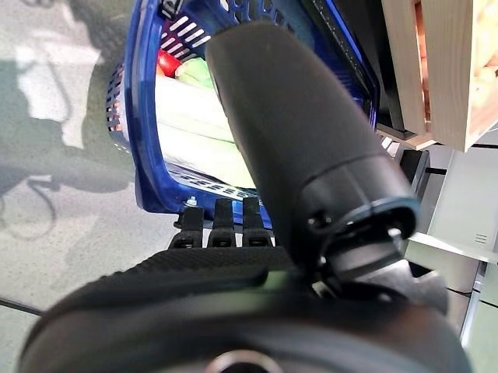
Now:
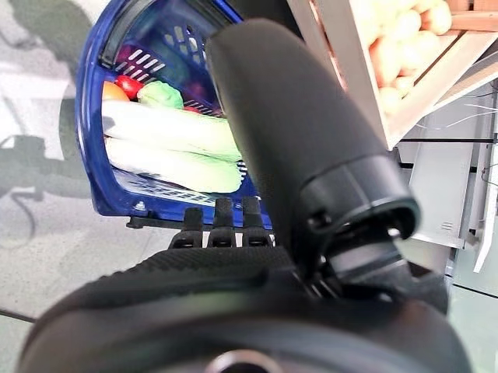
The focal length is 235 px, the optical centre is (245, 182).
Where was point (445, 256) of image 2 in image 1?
[475, 270]
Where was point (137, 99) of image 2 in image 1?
[175, 77]
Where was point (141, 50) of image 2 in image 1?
[186, 18]
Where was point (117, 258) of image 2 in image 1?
[138, 252]
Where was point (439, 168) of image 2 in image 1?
[476, 176]
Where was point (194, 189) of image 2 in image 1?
[230, 183]
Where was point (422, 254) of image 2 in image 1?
[449, 266]
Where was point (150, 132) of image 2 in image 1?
[190, 115]
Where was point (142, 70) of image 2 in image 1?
[182, 44]
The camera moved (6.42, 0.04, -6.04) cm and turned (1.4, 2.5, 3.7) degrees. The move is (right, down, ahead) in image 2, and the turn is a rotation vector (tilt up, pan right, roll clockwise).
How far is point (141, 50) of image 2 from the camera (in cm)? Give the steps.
In image 1: (186, 18)
Lens distortion: small
Corrected for the turn = (186, 18) rotated by (-1.4, -2.5, -3.7) degrees = (166, 29)
Disparity in x = 166 - 141 = 25 px
Pixels from centre = 166 - 245 = -79 px
Depth = (focal length * move right - pixels from centre * move ahead) / disparity = (235 * 6.42 - (-79) * (-6.04)) / 25 = (1508.7 - 477.16) / 25 = 1031.54 / 25 = 41.3 cm
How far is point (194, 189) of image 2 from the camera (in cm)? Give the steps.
In image 1: (230, 183)
Lens distortion: small
Corrected for the turn = (230, 183) rotated by (-1.4, -2.5, -3.7) degrees = (220, 190)
Disparity in x = 220 - 194 = 26 px
Pixels from centre = 220 - 245 = -25 px
Depth = (focal length * move right - pixels from centre * move ahead) / disparity = (235 * 6.42 - (-25) * (-6.04)) / 26 = (1508.7 - 151) / 26 = 1357.7 / 26 = 52.2 cm
